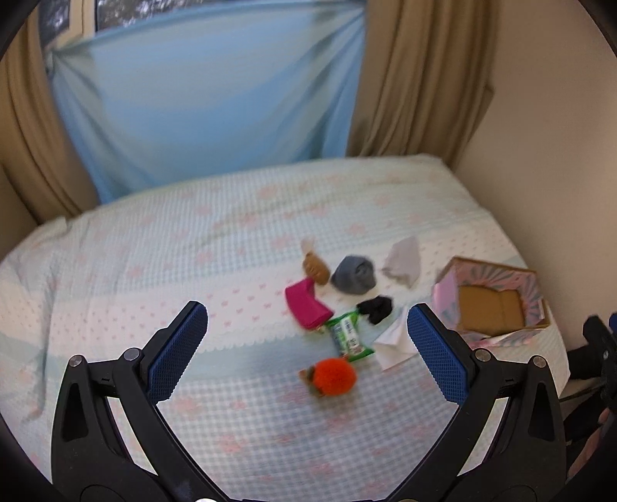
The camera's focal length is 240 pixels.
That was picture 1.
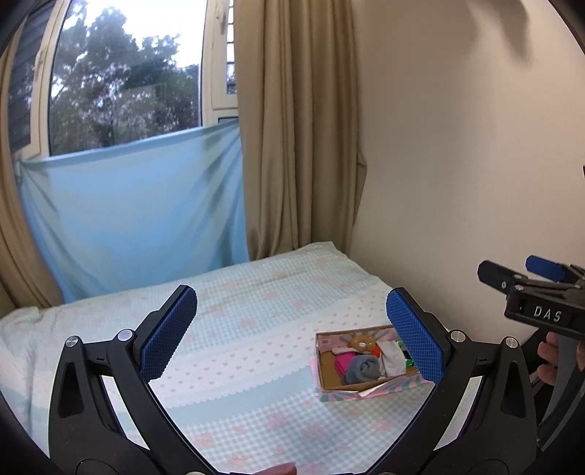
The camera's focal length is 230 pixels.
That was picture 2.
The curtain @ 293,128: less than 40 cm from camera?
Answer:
Nope.
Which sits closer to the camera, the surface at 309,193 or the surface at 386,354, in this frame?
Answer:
The surface at 386,354.
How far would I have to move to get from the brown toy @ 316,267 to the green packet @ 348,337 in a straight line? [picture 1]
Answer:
16.3 cm.
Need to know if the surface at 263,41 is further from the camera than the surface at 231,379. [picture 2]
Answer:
Yep.
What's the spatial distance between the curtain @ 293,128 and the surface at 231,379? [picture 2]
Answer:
93.6 cm.
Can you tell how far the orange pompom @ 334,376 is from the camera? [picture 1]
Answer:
35.3 cm.
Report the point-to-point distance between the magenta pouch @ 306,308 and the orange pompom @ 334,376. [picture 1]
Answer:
14.0 cm.
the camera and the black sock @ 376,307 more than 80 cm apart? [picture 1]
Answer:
Nope.
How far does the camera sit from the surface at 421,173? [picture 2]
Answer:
80.7 cm.
